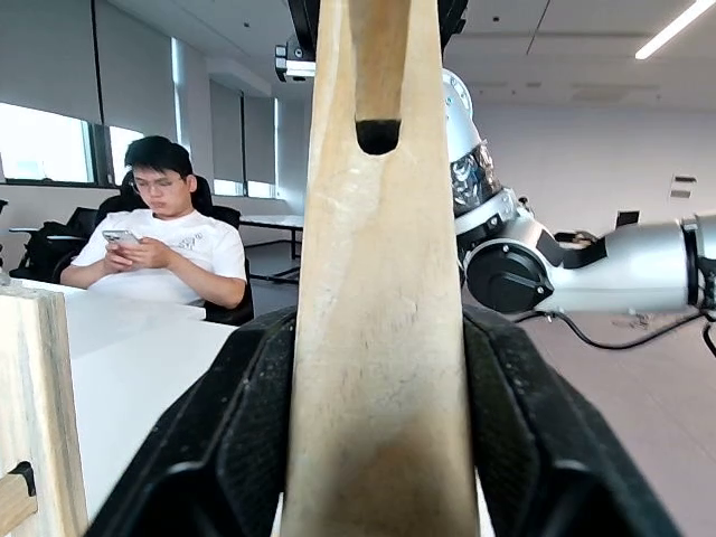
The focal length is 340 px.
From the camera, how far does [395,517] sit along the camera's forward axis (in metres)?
0.064

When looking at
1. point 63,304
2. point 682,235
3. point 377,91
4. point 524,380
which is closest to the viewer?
point 524,380

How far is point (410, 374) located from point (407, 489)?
21 millimetres

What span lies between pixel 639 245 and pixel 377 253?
0.316 meters

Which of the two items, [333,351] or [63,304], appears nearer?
[333,351]

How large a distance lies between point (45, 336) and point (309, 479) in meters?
0.145

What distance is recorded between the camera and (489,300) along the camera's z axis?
0.333 metres

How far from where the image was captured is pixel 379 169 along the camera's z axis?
0.079 metres

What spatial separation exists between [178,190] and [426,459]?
1.240 meters

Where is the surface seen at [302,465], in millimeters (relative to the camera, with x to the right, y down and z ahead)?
(-13, 34, 66)

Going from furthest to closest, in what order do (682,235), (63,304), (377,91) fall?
(682,235) → (63,304) → (377,91)

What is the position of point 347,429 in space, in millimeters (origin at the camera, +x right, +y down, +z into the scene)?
(-4, 27, 67)

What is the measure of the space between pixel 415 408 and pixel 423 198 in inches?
1.82

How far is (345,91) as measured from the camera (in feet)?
0.271

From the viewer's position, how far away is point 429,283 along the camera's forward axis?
0.074 metres

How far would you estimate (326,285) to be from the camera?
75 millimetres

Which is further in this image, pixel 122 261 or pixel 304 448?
pixel 122 261

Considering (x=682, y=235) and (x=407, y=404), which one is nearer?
(x=407, y=404)

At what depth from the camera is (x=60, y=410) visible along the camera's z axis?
0.144 meters

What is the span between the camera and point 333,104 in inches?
3.27

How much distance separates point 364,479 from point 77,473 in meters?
0.158

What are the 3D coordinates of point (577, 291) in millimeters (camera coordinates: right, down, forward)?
(189, 1, 311)

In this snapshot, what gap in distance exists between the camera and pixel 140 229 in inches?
43.15
